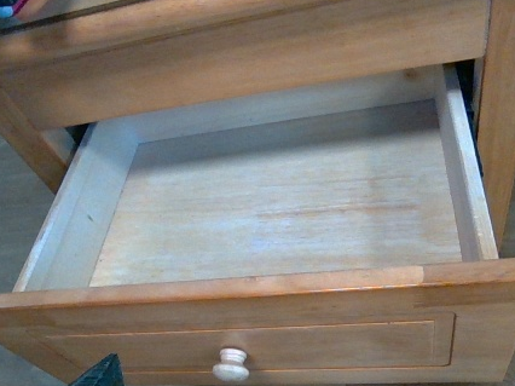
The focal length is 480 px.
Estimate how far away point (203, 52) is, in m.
0.35
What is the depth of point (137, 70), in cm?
36.5
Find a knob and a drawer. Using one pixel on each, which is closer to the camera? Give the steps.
Knob: pixel (232, 366), depth ≈ 32.4 cm
Drawer: pixel (248, 291), depth ≈ 27.5 cm
Compare the depths: 27.5 < 32.4
Closer: drawer
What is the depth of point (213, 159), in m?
0.52
